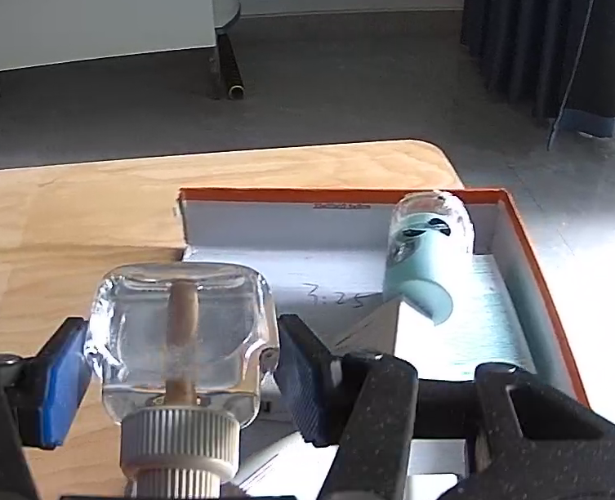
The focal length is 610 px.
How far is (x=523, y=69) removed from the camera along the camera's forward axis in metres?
1.331

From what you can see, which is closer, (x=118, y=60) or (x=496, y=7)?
(x=496, y=7)

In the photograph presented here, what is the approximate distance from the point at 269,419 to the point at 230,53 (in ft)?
4.573

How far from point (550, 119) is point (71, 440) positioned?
1306mm

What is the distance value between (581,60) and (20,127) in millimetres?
1287

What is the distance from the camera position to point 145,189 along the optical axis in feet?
1.601

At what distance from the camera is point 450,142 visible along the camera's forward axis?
1.286 meters

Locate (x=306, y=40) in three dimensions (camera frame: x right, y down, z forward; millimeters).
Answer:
(10, -588, 1670)

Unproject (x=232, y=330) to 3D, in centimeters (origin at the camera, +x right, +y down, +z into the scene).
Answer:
(-1.5, 1.7, 12.6)

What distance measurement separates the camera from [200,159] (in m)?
0.523

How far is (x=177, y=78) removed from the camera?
1.491 metres

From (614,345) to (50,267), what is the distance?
82.0cm

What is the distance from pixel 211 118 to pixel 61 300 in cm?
101.9

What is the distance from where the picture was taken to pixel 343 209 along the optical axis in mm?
414

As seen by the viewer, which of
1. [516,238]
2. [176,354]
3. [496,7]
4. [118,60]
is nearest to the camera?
[176,354]

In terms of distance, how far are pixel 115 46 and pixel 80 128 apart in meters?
0.233

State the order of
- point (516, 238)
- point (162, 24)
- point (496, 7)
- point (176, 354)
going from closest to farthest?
point (176, 354) → point (516, 238) → point (162, 24) → point (496, 7)

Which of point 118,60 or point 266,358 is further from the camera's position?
point 118,60

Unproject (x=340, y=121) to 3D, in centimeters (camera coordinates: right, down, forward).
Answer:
(7.6, -28.2, 134.2)

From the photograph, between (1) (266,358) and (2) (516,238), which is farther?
(2) (516,238)

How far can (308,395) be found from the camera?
0.108 metres

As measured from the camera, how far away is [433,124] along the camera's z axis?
134.1cm

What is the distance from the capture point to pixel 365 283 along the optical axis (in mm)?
405
